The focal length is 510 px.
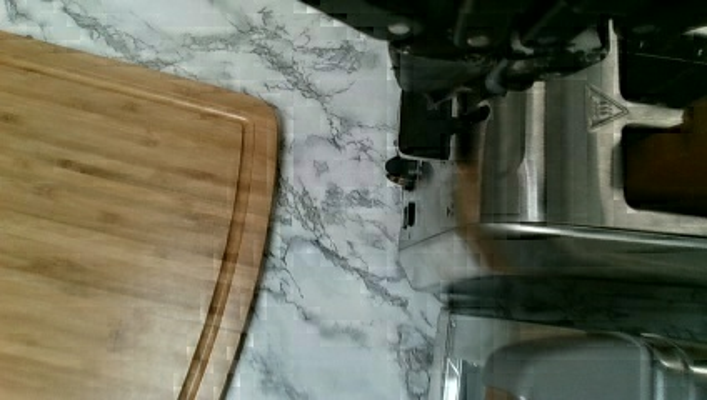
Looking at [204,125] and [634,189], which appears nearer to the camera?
[634,189]

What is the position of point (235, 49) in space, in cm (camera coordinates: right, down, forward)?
(-10.0, -11.6, 41.3)

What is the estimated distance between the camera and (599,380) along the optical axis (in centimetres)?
17.7

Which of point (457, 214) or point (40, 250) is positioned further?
point (40, 250)

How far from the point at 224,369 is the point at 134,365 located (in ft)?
0.190

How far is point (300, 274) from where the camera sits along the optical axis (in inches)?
15.13

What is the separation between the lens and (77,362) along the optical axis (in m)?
0.336

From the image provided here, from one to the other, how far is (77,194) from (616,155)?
335mm

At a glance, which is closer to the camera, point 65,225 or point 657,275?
point 657,275

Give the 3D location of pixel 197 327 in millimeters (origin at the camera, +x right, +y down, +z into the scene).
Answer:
(-111, 90, 350)

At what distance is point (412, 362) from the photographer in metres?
0.381

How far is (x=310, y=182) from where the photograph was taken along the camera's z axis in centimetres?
39.9

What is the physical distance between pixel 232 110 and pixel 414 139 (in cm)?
17.9

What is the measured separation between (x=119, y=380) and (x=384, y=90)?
0.933 ft

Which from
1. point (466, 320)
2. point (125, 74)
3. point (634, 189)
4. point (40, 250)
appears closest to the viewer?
point (634, 189)

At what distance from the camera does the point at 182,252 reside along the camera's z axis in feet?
1.176

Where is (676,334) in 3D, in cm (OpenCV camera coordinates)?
(25.3, 11.2, 41.4)

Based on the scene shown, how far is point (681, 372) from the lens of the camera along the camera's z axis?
0.191 meters

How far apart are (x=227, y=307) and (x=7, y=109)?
0.690 ft

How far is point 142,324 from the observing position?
346mm

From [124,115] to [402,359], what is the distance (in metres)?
0.269

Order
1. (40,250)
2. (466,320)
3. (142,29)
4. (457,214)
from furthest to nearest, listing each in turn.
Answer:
(142,29) > (40,250) > (466,320) > (457,214)

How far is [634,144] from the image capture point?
0.748 ft
